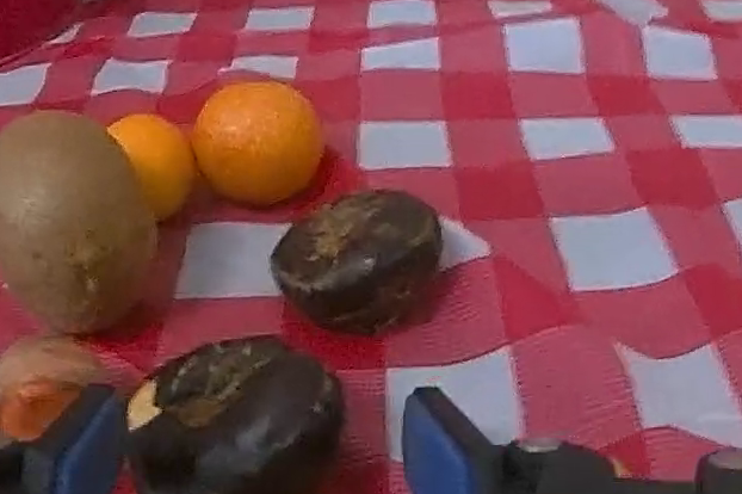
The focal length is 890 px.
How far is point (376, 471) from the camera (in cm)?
18.0
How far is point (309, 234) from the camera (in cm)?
22.1
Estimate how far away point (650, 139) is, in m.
0.284
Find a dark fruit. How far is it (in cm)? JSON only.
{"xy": [239, 427], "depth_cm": 15.9}
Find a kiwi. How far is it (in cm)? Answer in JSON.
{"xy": [66, 222], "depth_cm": 20.6}
